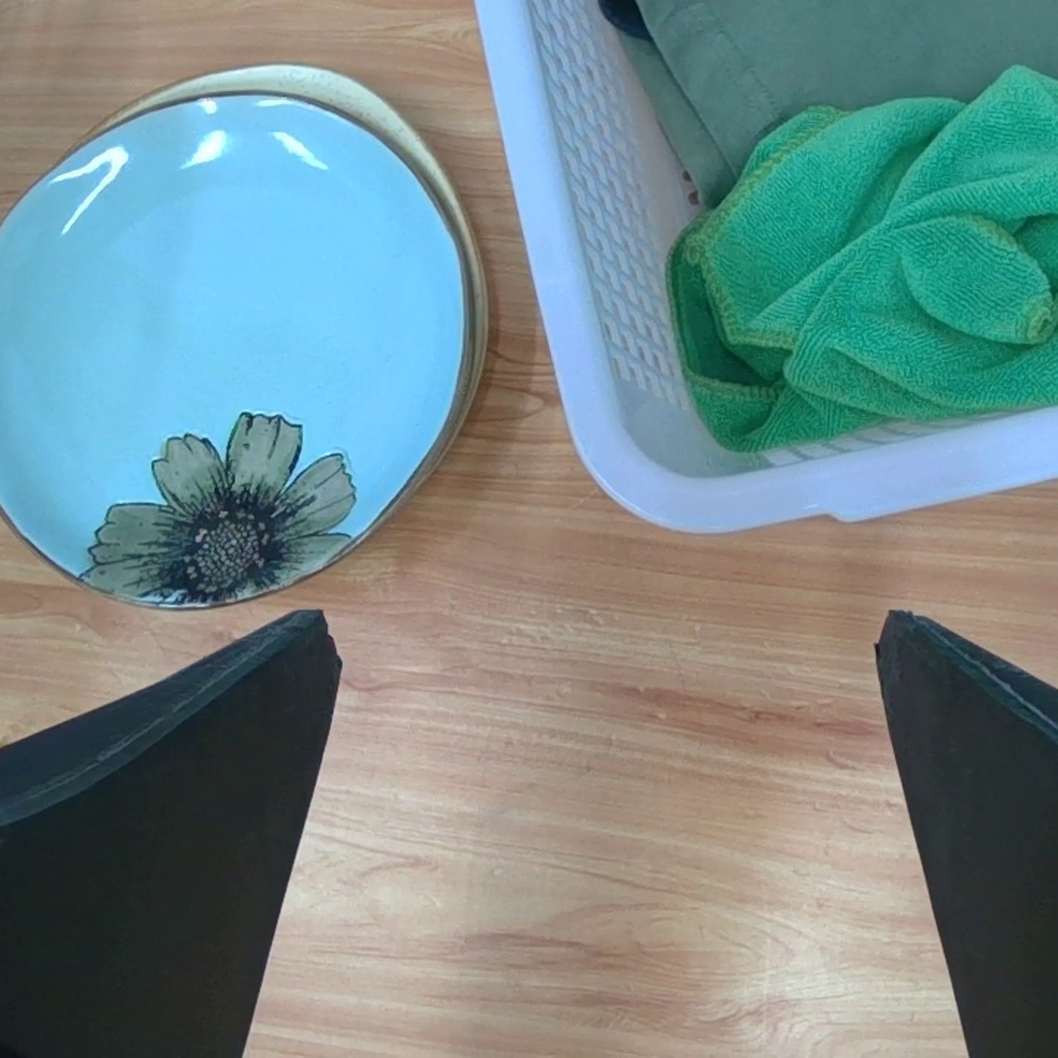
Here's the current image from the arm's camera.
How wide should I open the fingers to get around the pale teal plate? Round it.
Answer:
Around 20 centimetres
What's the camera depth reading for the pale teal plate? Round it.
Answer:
Around 37 centimetres
